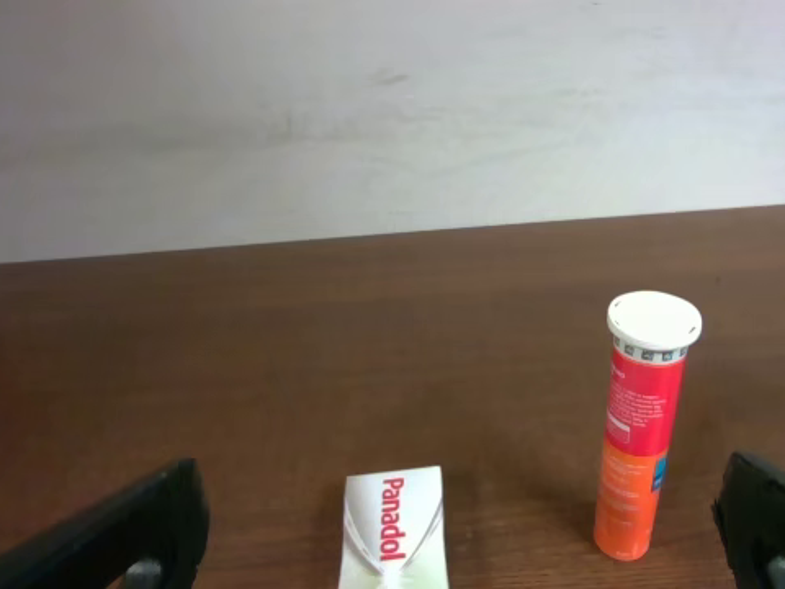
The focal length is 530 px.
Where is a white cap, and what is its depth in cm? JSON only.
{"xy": [653, 319], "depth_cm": 20.0}
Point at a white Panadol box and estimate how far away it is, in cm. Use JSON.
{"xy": [394, 499], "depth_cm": 26.2}
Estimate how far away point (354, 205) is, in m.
0.61
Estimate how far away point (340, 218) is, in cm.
61.4
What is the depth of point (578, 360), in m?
0.40
